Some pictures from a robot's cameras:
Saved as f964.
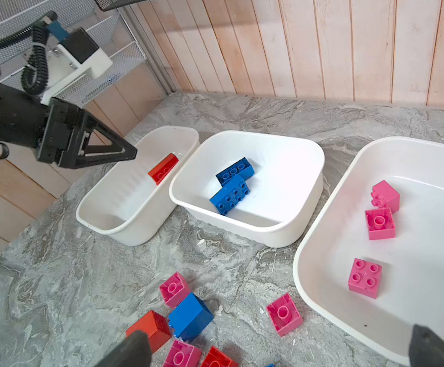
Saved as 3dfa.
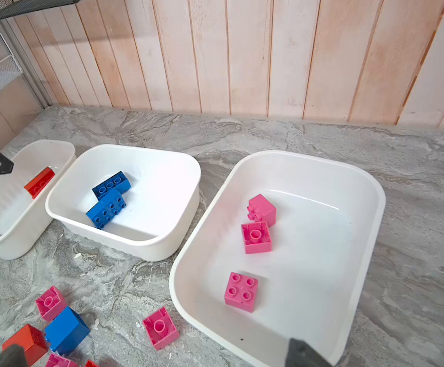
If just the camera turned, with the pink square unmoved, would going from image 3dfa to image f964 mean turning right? No
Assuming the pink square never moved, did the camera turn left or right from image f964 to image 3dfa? Right
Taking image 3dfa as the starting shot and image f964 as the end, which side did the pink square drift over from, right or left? Left
